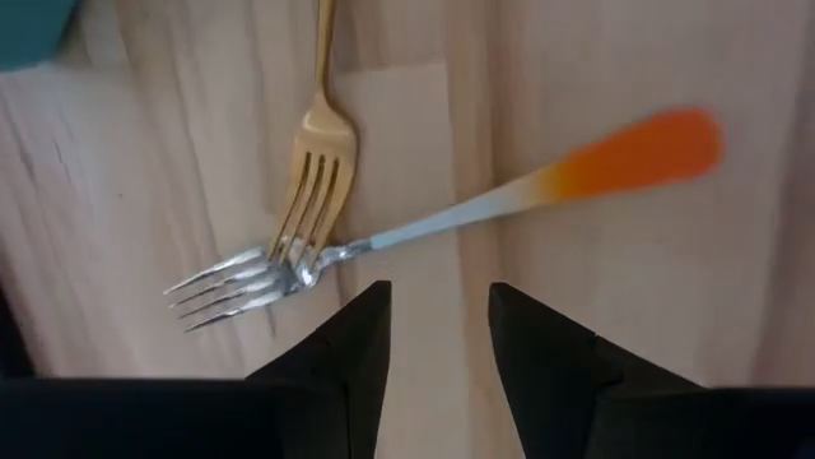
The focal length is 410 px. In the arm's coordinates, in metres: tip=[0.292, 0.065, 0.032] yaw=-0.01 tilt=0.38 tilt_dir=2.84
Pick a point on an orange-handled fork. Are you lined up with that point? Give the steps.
Orange-handled fork: pixel (445, 218)
Spot straight below the gripper: (480, 260)
Offset right in the picture ≈ -0.013 m
Offset up in the picture ≈ 0.015 m
Picture right, in the arm's axes = (cos(yaw), sin(yaw)) = (cos(-0.01), sin(-0.01)) = (1.000, -0.010)
Picture up, in the arm's axes = (-sin(yaw), cos(yaw)) = (0.010, 1.000)
Move = offset right * picture right + offset up * picture up = -0.013 * (1.000, -0.010) + 0.015 * (0.010, 1.000) = (-0.013, 0.015) m
Goal = tip + move = (0.292, 0.065) + (-0.013, 0.015) = (0.279, 0.080) m
Length of the move = sqrt((-0.013)^2 + 0.015^2) = 0.01985 m
Lined up (within 0.02 m)? 0.01985 < 0.02, so yes
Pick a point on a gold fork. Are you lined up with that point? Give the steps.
Gold fork: pixel (318, 140)
Spot straight below the gripper: (480, 260)
Offset right in the picture ≈ -0.060 m
Offset up in the picture ≈ 0.041 m
Picture right, in the arm's axes = (cos(yaw), sin(yaw)) = (cos(-0.01), sin(-0.01)) = (1.000, -0.010)
Picture up, in the arm's axes = (-sin(yaw), cos(yaw)) = (0.010, 1.000)
Move = offset right * picture right + offset up * picture up = -0.060 * (1.000, -0.010) + 0.041 * (0.010, 1.000) = (-0.060, 0.042) m
Goal = tip + move = (0.292, 0.065) + (-0.060, 0.042) = (0.232, 0.107) m
Length of the move = sqrt((-0.060)^2 + 0.042^2) = 0.073 m
Lined up (within 0.02 m)? 0.073 >= 0.02, so no
